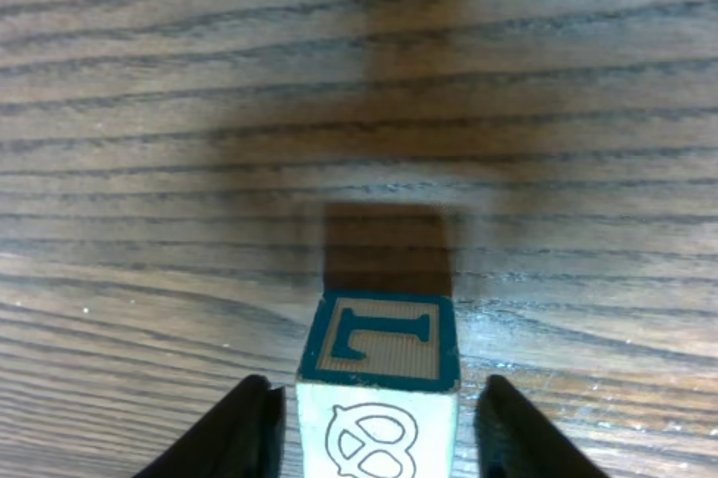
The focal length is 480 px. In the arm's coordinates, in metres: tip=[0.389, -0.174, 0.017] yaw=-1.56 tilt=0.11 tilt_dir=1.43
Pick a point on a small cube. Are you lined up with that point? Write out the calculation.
Small cube: at (380, 365)
Going straight down, the gripper lands at: (358, 402)
Gap right in the picture ~ 0.004 m
Gap up in the picture ~ 0.011 m
Picture right, in the arm's axes = (cos(yaw), sin(yaw)) = (cos(-1.56), sin(-1.56)) = (0.011, -1.000)
Picture up, in the arm's axes = (-sin(yaw), cos(yaw)) = (1.000, 0.011)
Move = gap right * picture right + gap up * picture up = 0.004 * (0.011, -1.000) + 0.011 * (1.000, 0.011) = (0.011, -0.004) m
New position = tip + move = (0.389, -0.174) + (0.011, -0.004) = (0.400, -0.178) m
Length of the move = sqrt(0.011**2 + (-0.004)**2) = 0.012 m
Lined up (within 0.02 m)? 0.012 < 0.02, so yes
